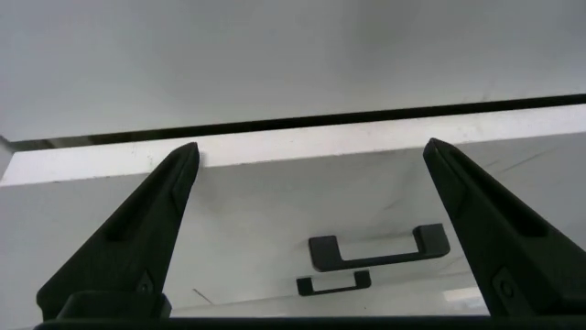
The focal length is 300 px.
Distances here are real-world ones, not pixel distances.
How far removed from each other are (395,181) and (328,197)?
0.122 feet

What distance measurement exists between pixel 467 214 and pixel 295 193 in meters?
0.084

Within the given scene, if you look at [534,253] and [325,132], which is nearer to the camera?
[534,253]

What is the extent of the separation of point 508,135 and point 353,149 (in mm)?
78

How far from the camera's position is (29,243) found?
0.157m

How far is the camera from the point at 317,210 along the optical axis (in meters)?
0.180

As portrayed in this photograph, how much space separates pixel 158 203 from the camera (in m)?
0.092

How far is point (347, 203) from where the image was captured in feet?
0.578

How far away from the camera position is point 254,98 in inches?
5.60

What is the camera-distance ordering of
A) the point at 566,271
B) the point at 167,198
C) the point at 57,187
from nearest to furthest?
1. the point at 566,271
2. the point at 167,198
3. the point at 57,187

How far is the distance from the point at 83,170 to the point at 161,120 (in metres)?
0.040

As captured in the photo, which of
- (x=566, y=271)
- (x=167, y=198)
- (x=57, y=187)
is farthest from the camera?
(x=57, y=187)

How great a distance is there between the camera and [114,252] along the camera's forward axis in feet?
0.245

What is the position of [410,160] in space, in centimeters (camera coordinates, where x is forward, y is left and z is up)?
(14.8, -5.8, 0.4)

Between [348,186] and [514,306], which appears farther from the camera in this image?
[348,186]

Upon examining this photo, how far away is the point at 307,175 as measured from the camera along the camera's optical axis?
0.148 m

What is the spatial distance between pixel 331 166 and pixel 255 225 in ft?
0.219

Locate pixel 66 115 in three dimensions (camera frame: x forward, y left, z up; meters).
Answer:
(0.136, 0.106, 0.025)

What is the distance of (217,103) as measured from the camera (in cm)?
14.1

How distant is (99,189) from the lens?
134mm

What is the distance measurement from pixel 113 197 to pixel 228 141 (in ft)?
0.197

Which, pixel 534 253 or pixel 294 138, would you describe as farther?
pixel 294 138

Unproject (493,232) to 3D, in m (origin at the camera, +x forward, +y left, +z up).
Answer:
(0.085, -0.057, -0.018)
